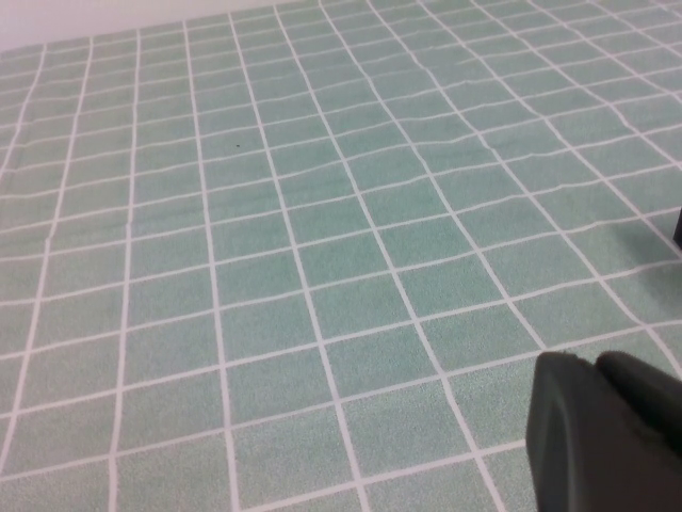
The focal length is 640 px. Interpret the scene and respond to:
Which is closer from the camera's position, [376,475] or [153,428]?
[376,475]

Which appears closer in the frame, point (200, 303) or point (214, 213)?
point (200, 303)

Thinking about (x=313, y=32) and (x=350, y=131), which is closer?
(x=350, y=131)

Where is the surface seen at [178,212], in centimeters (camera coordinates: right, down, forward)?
(-10.0, -3.3, 40.9)

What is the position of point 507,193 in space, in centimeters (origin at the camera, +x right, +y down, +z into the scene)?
(10.2, -4.2, 38.4)

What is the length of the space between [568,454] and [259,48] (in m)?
0.584

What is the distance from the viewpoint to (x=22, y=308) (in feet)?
1.164

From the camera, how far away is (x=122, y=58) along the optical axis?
0.624m

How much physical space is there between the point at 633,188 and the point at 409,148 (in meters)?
0.141

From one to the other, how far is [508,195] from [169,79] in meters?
0.338

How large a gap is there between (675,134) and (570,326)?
0.191 metres

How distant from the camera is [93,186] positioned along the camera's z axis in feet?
1.463

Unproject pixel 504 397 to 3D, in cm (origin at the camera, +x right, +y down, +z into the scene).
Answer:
(7.1, 5.6, 27.3)

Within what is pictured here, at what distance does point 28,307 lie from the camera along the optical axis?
35.5 cm

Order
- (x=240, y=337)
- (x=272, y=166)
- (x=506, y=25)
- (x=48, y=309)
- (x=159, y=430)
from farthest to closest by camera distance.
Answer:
1. (x=506, y=25)
2. (x=272, y=166)
3. (x=48, y=309)
4. (x=240, y=337)
5. (x=159, y=430)

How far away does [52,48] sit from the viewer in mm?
664

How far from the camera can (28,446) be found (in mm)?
283

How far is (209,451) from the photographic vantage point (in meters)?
0.270

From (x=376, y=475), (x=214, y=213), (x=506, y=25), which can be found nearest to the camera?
(x=376, y=475)

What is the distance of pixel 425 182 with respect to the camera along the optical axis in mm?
403

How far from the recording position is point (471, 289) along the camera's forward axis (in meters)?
0.324

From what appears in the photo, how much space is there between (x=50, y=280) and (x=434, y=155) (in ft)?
0.814

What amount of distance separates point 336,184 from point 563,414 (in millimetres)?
337
